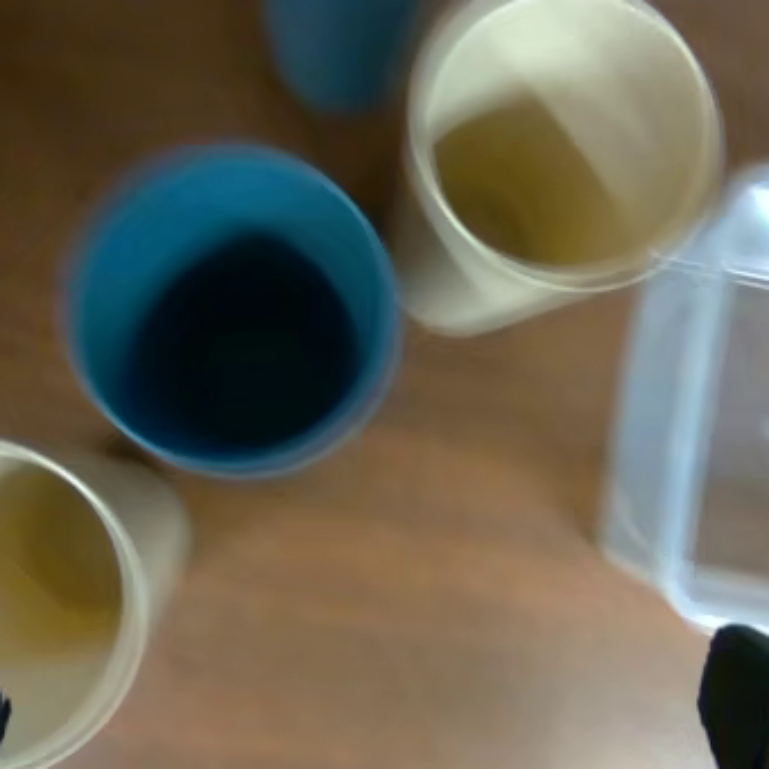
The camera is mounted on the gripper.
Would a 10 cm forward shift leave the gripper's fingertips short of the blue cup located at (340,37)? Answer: yes
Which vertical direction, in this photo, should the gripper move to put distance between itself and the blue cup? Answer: down
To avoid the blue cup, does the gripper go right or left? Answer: right
